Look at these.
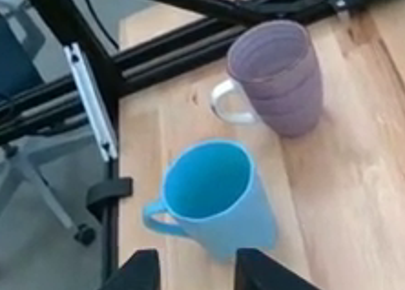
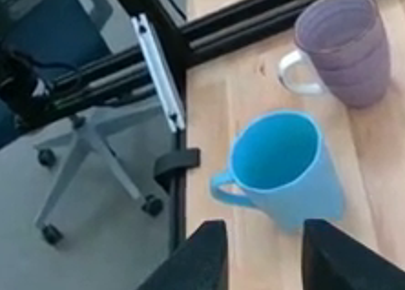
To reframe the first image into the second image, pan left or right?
Left
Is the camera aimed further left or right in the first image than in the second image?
Right
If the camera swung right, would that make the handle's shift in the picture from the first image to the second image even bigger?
No
